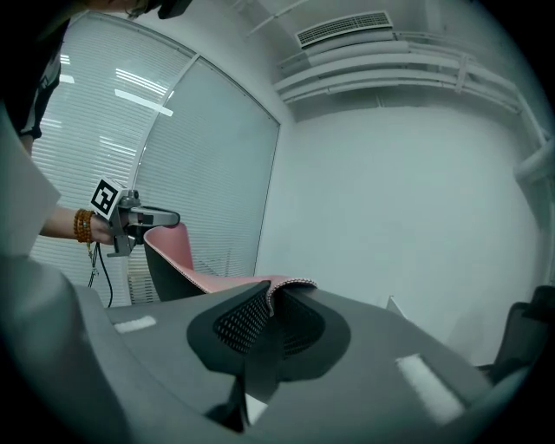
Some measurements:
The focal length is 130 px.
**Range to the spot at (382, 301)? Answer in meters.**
Around 0.896m.

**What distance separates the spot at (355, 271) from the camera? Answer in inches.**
Close to 43.2in.

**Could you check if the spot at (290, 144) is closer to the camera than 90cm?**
No.

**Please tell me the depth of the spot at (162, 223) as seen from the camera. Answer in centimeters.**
The spot at (162, 223) sits about 22.3cm away.

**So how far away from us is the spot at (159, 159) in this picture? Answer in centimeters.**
Around 62.9cm.

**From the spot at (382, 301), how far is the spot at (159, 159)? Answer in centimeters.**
Estimated: 207.6cm.

